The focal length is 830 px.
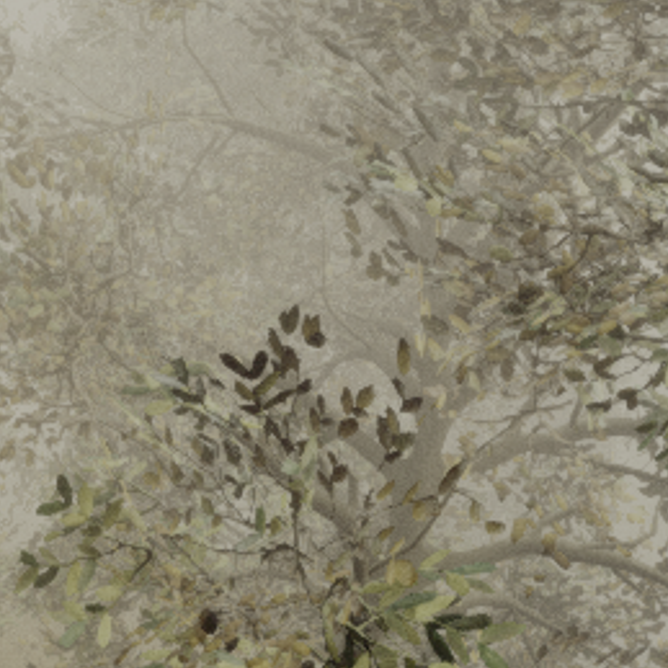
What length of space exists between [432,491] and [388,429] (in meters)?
5.35

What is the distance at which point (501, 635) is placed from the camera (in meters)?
3.19

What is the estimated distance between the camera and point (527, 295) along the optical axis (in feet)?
13.8

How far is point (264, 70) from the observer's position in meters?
13.1

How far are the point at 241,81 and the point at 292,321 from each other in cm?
1029

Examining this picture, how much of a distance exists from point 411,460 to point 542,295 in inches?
200

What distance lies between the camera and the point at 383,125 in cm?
778

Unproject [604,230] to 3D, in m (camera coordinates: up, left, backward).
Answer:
(0.48, -1.24, -4.19)

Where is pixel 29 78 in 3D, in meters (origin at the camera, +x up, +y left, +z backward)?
(5.36, 6.46, -16.69)

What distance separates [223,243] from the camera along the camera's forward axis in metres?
11.6

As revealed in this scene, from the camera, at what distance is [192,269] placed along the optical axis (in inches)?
487

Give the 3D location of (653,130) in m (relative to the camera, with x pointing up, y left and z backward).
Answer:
(1.17, -1.79, -5.21)

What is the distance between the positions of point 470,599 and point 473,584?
668cm

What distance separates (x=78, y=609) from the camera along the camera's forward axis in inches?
171

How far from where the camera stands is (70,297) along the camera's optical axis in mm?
7002

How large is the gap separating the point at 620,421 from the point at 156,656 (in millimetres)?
6009

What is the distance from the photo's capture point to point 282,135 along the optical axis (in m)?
9.84
